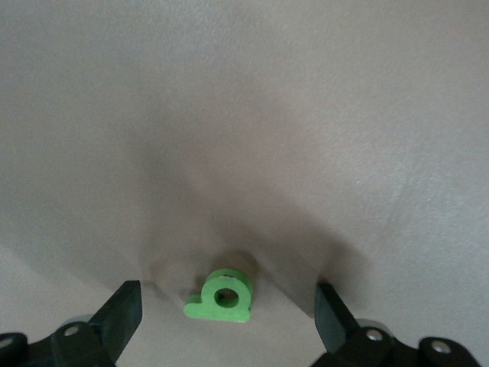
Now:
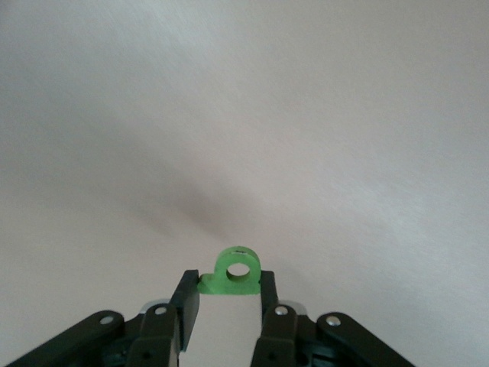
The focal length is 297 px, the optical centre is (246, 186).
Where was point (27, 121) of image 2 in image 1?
out of view
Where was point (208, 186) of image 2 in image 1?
[231, 20]
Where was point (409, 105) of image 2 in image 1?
out of view
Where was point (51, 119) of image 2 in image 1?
out of view
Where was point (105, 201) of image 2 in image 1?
[53, 54]
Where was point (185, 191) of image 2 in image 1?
[189, 32]
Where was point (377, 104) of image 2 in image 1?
out of view
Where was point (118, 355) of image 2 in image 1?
on the gripper
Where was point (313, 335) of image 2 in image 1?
on the gripper
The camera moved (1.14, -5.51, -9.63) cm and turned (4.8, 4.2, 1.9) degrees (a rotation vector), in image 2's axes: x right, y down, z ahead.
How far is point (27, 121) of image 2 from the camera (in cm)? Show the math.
Match in image 1: out of view, so can't triangulate
Estimated depth ≈ 21.5 cm
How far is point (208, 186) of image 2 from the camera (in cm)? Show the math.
Match in image 1: (231, 20)
Lens distortion: small
Corrected for the turn = (231, 20) rotated by (-4.8, -4.2, -1.9) degrees = (205, 51)
Disparity in y = 51 - 186 = -135 px
Pixels from centre = 51 - 186 = -135 px
Depth = (focal length · move down - pixels from centre · move ahead) / disparity = (297 · (-5.51) - (-135) · (-9.63)) / (-135) = (-1636.47 - 1300.05) / (-135) = -2936.52 / (-135) = 21.8 cm
